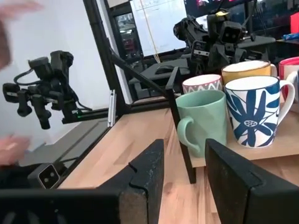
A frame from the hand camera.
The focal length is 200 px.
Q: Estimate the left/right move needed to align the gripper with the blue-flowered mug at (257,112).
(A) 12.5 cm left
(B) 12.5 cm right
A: B
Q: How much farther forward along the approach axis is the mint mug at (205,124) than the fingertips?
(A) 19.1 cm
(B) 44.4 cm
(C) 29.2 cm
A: A
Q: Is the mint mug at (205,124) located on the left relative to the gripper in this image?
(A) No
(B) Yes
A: A
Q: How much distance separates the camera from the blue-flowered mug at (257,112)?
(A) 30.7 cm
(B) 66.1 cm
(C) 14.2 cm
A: A
